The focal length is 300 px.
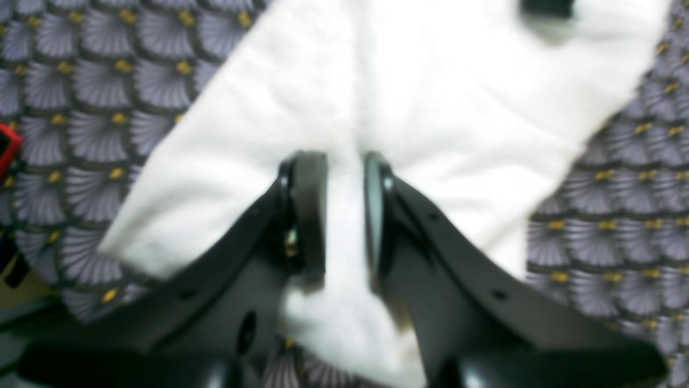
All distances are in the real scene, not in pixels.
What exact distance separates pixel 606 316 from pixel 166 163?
227 millimetres

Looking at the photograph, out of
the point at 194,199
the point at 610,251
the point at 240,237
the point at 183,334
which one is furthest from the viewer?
the point at 610,251

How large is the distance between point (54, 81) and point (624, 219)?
0.984ft

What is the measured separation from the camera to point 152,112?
0.141 meters

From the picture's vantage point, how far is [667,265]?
0.520 ft

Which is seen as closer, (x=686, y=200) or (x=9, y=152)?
(x=9, y=152)

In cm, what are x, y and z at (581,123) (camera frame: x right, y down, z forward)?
(12.7, -3.8, 15.7)

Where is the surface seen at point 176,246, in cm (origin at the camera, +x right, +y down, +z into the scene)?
(-6.8, 2.1, 11.8)

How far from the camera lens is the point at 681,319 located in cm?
15.7

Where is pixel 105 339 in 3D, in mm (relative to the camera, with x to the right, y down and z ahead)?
(-38, 23, 47)

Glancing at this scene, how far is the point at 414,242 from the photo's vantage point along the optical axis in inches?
3.19

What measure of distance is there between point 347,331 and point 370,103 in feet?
0.315

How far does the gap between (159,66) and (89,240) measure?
0.089 metres

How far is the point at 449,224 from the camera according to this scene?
80mm

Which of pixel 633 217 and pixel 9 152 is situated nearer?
pixel 9 152

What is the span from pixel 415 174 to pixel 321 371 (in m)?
0.104

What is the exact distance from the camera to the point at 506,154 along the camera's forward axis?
138 mm

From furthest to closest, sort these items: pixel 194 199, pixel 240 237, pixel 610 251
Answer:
pixel 610 251 > pixel 194 199 > pixel 240 237

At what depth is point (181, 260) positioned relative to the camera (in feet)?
0.385

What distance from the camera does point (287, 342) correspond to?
0.141 meters

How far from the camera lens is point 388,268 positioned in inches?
3.99

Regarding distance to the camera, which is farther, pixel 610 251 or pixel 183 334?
pixel 610 251

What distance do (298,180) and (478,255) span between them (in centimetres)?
5.4
